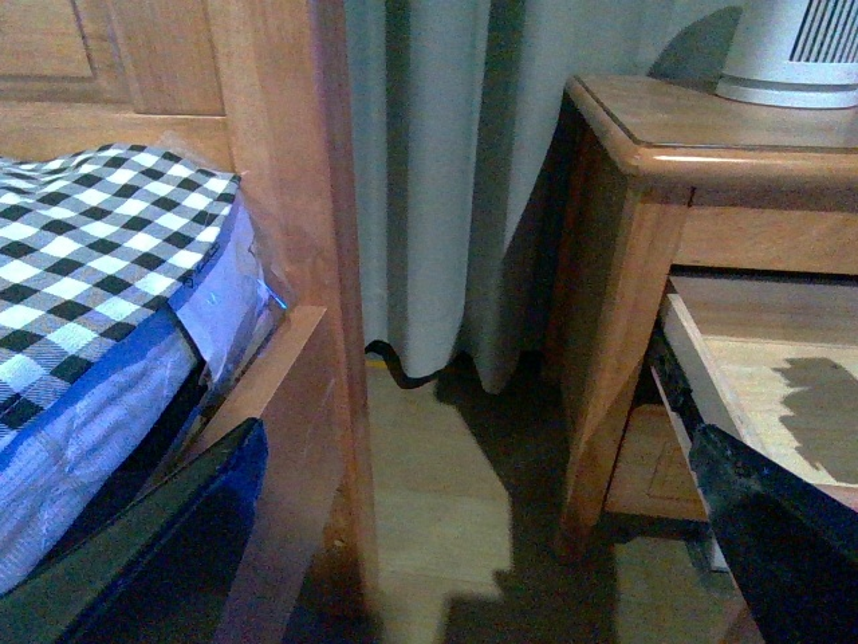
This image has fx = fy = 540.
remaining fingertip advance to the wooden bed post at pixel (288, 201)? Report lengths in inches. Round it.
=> 10 inches.
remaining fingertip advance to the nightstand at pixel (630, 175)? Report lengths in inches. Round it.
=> 12 inches.
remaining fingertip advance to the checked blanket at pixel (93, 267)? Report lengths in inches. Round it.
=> 5 inches.
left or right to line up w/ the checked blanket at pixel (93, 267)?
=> Confirmed: left.
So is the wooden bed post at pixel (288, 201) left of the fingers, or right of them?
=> Easy: left.
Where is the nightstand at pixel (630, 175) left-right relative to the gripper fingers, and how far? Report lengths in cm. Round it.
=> For the nightstand at pixel (630, 175): 14 centimetres right.
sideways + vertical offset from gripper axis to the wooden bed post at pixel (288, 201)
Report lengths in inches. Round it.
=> Go 4 inches left and 1 inch down.
